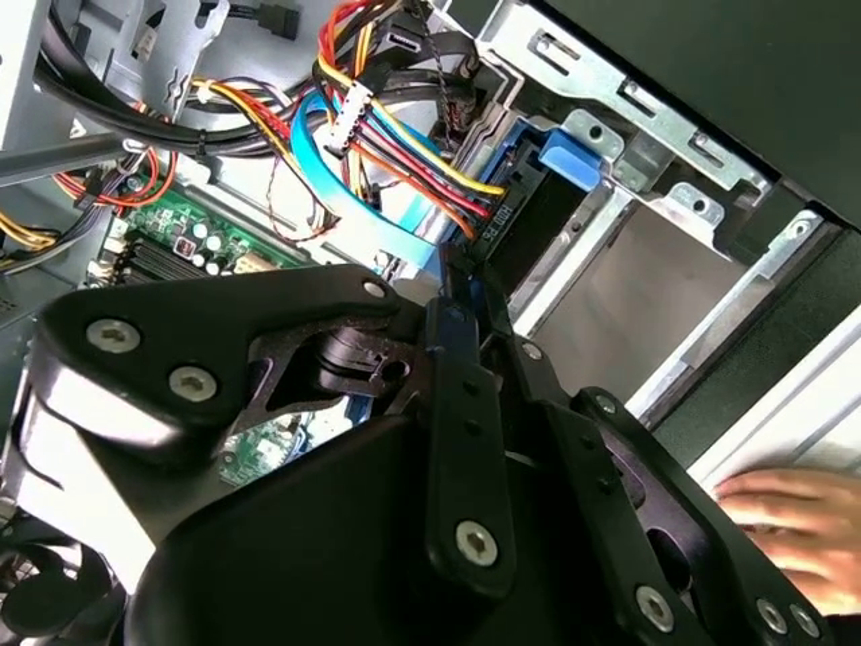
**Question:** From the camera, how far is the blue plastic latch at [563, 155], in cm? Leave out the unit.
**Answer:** 13.8

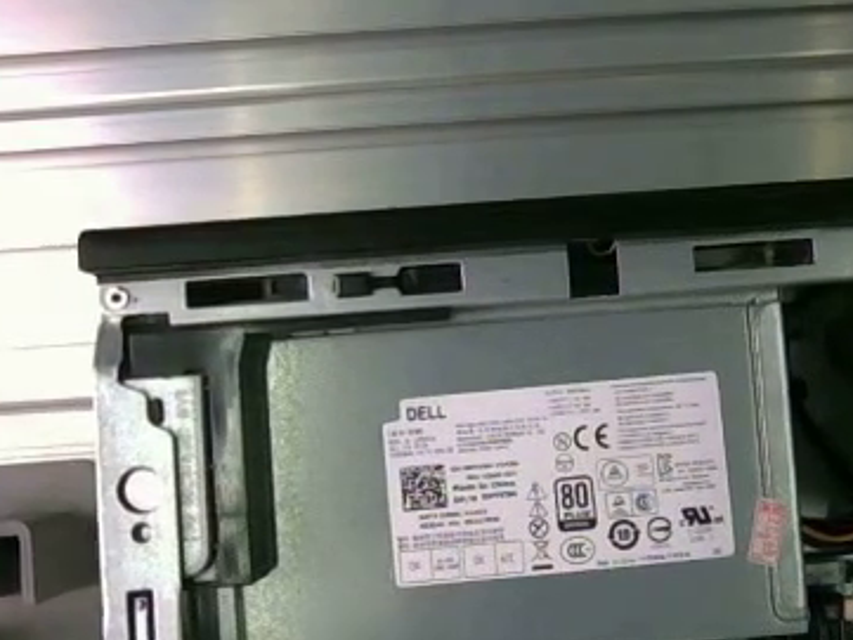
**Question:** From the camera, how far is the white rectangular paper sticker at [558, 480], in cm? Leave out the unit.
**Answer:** 21.3

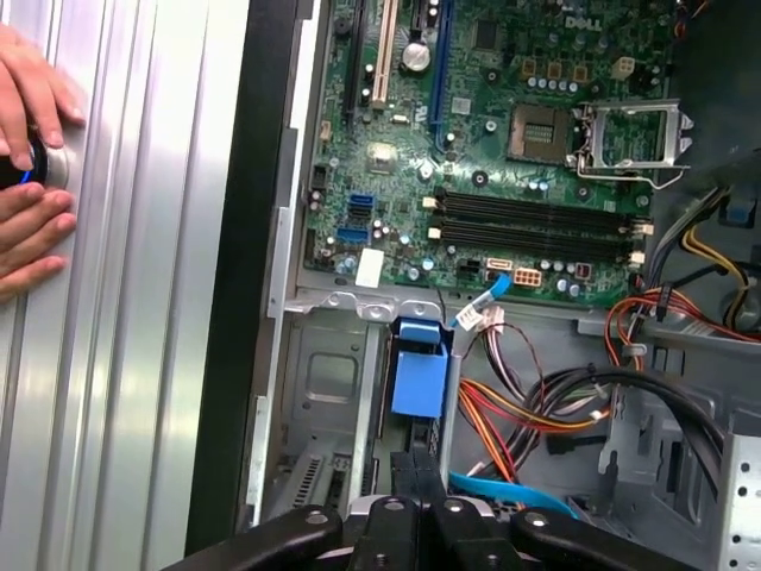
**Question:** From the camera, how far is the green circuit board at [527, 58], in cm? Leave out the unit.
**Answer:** 33.5

